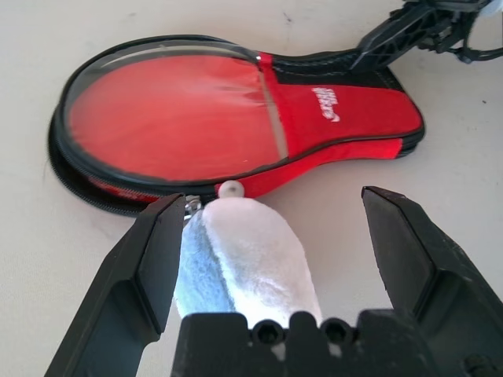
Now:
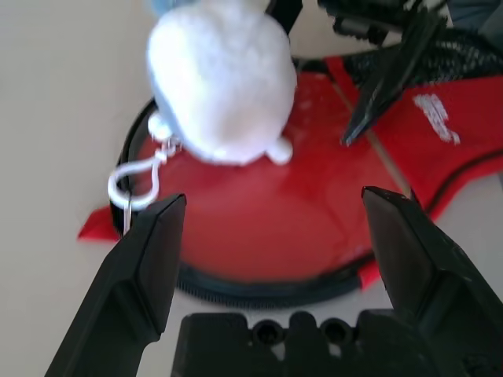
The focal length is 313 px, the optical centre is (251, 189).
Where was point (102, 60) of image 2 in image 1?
[215, 18]
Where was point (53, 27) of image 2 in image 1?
out of view
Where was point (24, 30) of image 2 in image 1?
out of view
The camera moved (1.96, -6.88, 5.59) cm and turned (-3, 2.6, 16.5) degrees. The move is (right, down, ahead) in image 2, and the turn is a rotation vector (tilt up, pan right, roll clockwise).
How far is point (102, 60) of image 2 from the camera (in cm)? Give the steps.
In image 1: (215, 18)
Lens distortion: small
Without the rotation = (215, 18) rotated by (3, -2.6, -16.5) degrees = (148, 15)
Parallax in x = 148 − 102 = 46 px
Pixels from centre = 148 − 251 = -103 px
Depth = (focal length × move right − pixels from centre × move ahead) / parallax = (313 × 1.96 − (-103) × 5.59) / 46 = (613.48 − (-575.77)) / 46 = 1189.25 / 46 = 25.9 cm
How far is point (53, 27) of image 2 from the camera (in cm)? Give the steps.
In image 1: out of view, so can't triangulate
Depth by eye ≈ 28.0 cm
